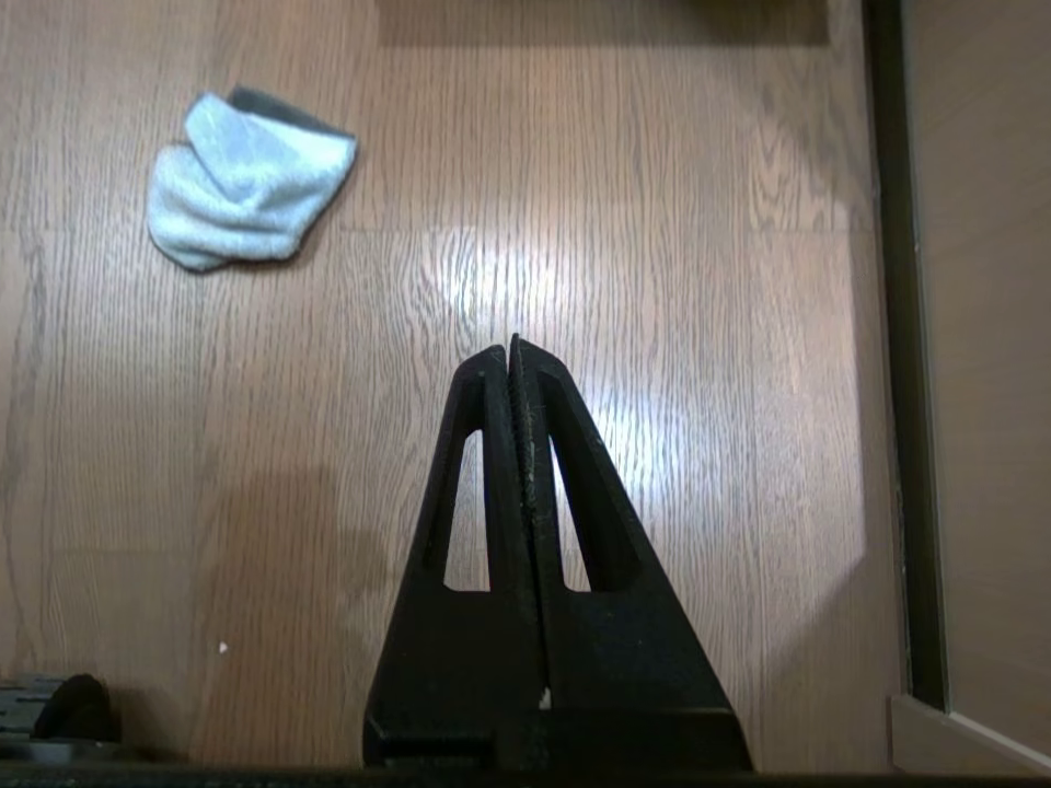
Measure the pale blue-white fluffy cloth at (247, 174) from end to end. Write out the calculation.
True span ≈ 17.7 cm
Edges: (199, 269), (283, 104)
Span in the image = sqrt((283 - 199)^2 + (269 - 104)^2) = 185 px
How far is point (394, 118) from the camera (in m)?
0.673
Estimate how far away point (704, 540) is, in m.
0.624
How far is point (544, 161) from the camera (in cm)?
66.8
